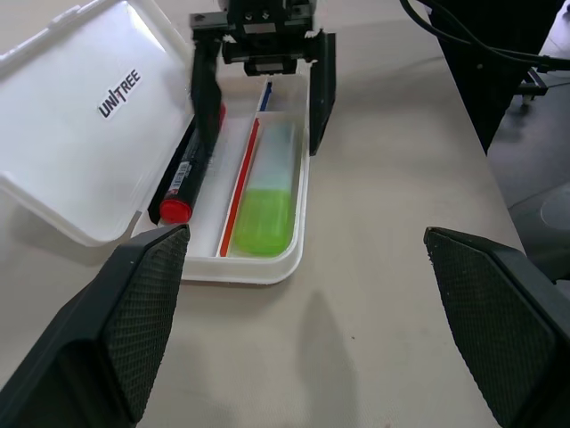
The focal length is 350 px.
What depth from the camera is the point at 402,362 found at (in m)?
0.141

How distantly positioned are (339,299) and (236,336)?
50 mm

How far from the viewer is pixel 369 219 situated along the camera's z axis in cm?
19.5

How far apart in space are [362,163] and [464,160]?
0.217 feet

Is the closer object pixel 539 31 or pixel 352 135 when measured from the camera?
pixel 352 135

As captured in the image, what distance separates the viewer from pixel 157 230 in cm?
9.5

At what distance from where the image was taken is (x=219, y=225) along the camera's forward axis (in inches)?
7.85

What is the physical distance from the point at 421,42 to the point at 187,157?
0.930 ft

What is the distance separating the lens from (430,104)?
274 millimetres

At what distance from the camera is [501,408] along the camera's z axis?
0.226 ft

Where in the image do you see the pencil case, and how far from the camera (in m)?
(267, 258), 0.177 m

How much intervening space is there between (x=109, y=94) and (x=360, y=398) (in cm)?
20.0

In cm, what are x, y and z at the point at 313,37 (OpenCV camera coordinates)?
(1.9, -11.2, 21.7)

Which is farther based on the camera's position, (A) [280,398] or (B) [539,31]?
(B) [539,31]

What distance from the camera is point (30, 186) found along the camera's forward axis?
144mm

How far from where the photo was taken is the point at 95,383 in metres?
0.061

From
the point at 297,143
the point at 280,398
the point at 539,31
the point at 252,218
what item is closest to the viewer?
the point at 280,398

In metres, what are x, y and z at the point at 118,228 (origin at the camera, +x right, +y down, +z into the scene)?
(-0.081, 0.006, 0.173)
